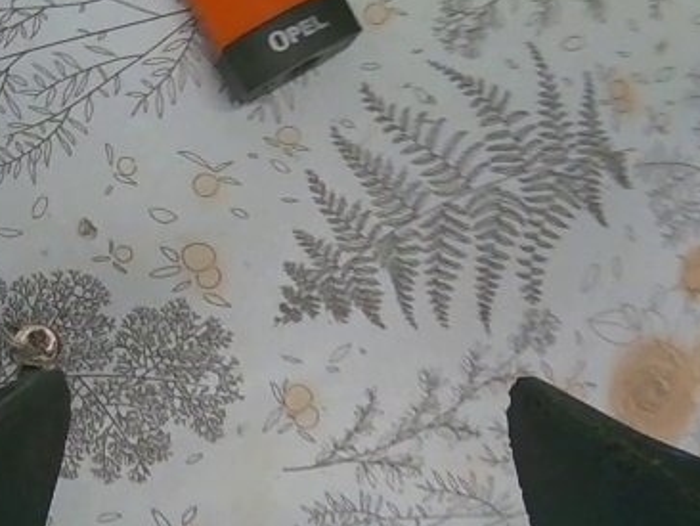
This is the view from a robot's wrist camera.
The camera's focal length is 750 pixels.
How far does the point at column 345, row 490 lie from the point of view of this shot? No need to be exact.

27 centimetres

Find the distance between the point at column 328, row 98 and the camera. No need to be exact.

27 centimetres

Checking: how far is the point at column 146, row 479 from my camera right now? No need to be exact.

24 centimetres

Pick the nearer of the point at column 218, row 219 and the point at column 674, row 8.

the point at column 218, row 219

Report the depth value at the point at column 333, row 96. No need to be exact.

27 centimetres

Checking: how far is the point at column 333, row 96 from the point at column 232, row 402? No need to be exact.

11 centimetres

From where this photo was taken, how far away is the point at column 232, row 402? No need to be exact.

25 centimetres

